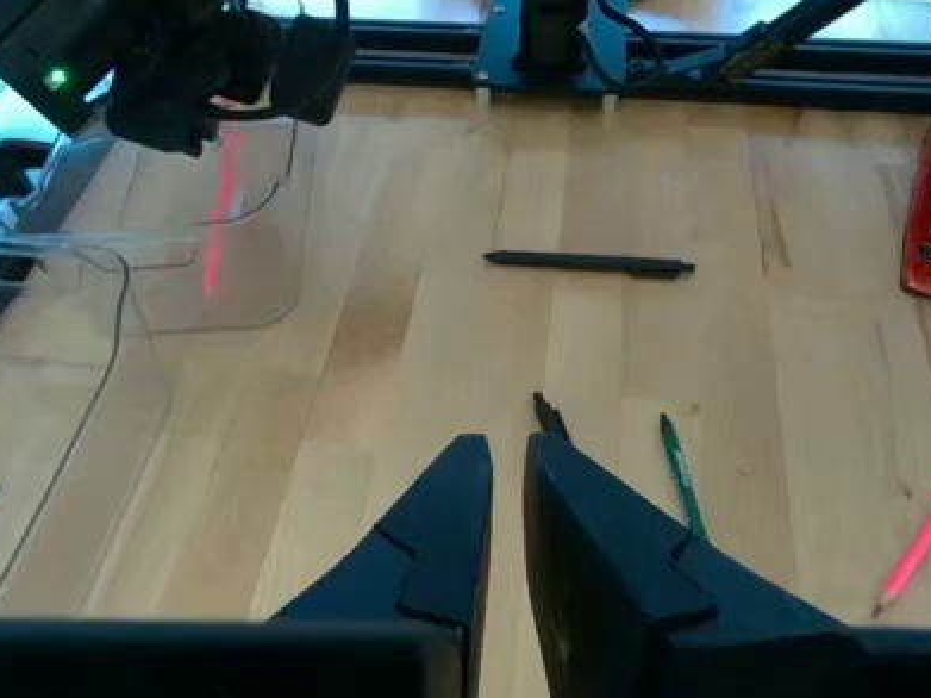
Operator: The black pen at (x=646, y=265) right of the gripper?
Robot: yes
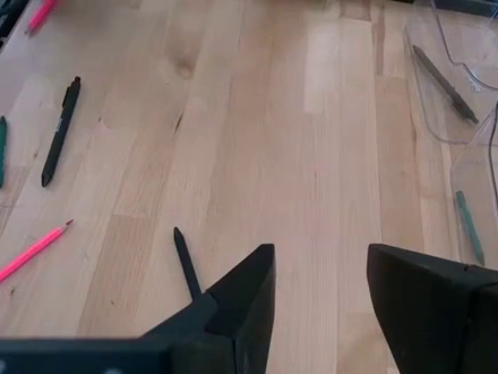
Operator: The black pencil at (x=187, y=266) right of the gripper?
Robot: no
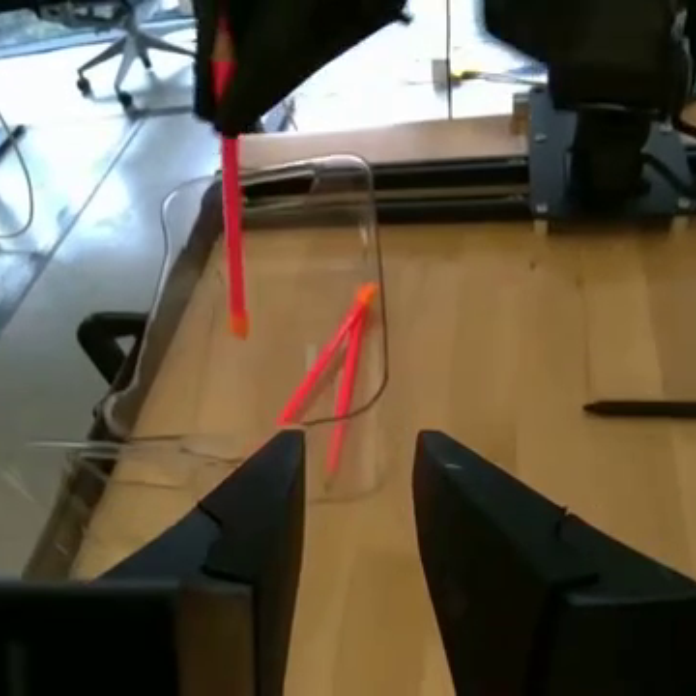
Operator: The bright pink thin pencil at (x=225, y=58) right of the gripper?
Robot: no
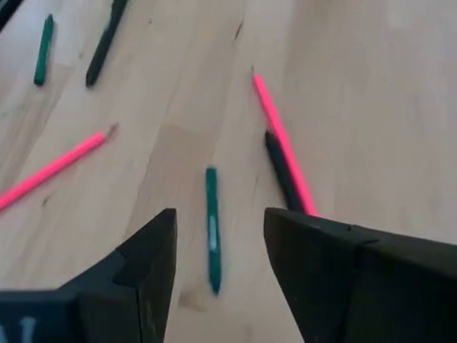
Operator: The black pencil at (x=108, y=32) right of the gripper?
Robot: no
